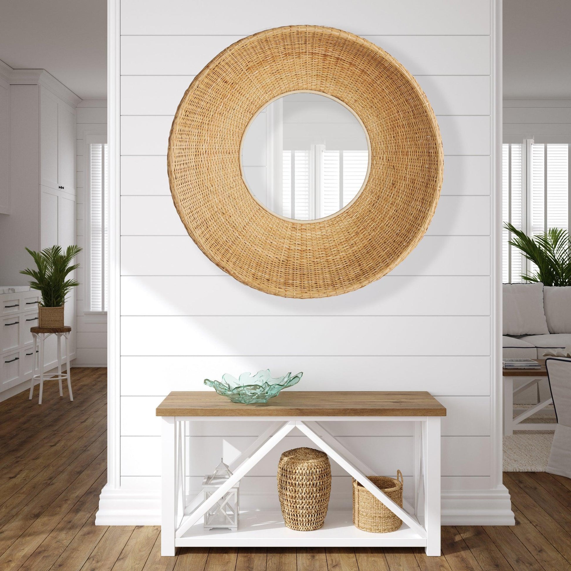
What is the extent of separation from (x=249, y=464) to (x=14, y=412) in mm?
2878

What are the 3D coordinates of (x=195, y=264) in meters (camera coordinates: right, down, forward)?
(-0.37, -0.09, 2.31)

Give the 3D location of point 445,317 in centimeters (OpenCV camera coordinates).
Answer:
(67, 13, 232)

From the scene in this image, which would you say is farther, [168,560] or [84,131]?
[84,131]

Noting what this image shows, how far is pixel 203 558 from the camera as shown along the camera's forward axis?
6.66 ft

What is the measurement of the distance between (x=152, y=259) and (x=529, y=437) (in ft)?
8.80

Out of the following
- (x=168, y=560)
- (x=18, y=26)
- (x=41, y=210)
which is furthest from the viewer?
(x=41, y=210)

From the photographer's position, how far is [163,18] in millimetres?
2270

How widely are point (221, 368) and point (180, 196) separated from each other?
2.40 ft

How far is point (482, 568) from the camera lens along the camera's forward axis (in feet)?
6.40

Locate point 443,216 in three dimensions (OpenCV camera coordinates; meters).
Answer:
(0.66, -0.29, 2.32)

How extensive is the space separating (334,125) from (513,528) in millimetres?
1802

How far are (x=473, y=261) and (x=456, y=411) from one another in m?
0.63

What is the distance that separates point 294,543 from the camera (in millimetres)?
2045

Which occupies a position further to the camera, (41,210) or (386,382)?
(41,210)

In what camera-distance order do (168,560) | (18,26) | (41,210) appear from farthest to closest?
(41,210)
(18,26)
(168,560)

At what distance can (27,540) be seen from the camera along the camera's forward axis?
2152 mm

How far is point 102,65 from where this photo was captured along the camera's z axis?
16.9ft

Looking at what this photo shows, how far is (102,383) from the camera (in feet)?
17.2

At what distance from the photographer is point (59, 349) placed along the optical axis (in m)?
4.63

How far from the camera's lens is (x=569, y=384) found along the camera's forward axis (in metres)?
2.82

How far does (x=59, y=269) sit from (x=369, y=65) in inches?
129
